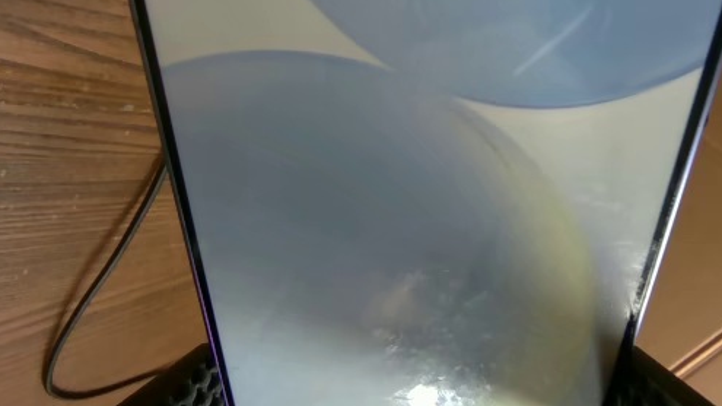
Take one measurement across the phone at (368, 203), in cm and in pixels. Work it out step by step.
Physical size: about 7.4 cm
Edges: (180, 203), (678, 203)
Apparent size = 678 - 180 = 498 px
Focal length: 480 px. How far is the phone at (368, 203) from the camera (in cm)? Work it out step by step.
Distance = focal length * physical size / apparent size = 480 * 7.4 / 498 = 7.1 cm
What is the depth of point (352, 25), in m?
0.059
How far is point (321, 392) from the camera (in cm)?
8.8
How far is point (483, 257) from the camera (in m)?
0.074
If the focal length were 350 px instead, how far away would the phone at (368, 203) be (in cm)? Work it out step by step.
Distance = focal length * physical size / apparent size = 350 * 7.4 / 498 = 5.2 cm
